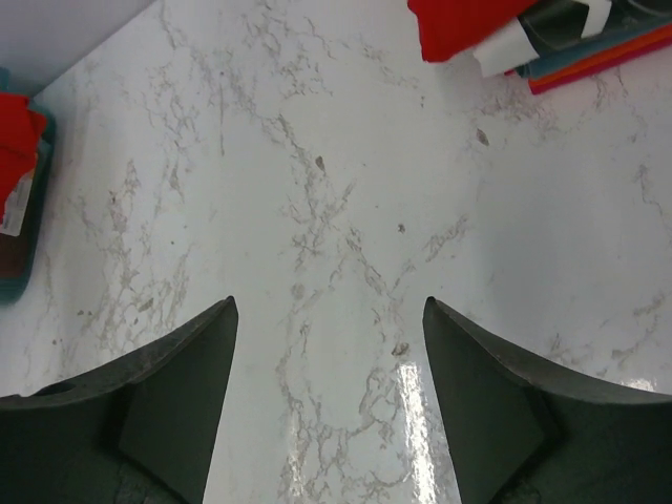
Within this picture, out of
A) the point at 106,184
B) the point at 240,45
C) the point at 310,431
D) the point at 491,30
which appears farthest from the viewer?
the point at 106,184

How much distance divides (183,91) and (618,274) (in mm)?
448

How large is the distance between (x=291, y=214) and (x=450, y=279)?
146mm

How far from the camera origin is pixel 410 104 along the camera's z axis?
0.305m

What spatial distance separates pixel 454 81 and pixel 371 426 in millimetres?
246

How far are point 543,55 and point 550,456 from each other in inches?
7.87

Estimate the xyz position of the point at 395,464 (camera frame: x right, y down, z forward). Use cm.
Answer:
(3.9, 13.6, 26.1)

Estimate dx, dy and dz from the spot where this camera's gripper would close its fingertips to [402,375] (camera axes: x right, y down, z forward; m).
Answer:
(0.047, 0.060, 0.120)

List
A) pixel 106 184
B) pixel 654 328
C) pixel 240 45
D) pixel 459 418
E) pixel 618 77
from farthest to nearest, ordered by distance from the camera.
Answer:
pixel 106 184
pixel 240 45
pixel 618 77
pixel 654 328
pixel 459 418

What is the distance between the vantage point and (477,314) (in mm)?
252

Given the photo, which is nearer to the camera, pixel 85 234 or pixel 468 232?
pixel 468 232

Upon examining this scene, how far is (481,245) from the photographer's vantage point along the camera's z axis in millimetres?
259

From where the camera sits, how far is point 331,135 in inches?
13.31

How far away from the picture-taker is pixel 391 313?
282mm

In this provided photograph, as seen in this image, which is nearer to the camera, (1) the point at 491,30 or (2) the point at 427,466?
(1) the point at 491,30

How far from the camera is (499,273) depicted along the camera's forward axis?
250 millimetres

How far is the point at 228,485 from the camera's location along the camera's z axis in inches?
12.86

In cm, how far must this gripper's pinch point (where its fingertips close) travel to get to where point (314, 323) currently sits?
16.7

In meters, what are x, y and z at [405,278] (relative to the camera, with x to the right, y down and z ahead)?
(0.049, 0.018, 0.281)

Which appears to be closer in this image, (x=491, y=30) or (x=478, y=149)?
(x=491, y=30)

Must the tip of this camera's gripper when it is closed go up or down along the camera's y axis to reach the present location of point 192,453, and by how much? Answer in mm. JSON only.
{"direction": "down", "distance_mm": 31}

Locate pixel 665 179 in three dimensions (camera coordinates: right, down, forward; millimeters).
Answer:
(176, -39, 215)

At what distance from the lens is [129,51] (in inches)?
21.37

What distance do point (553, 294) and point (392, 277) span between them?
0.101 m

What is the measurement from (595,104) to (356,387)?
0.233 m

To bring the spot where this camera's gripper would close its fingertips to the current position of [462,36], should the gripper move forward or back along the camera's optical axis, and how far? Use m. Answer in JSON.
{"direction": "forward", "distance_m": 0.038}

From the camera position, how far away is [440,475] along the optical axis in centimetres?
24.6
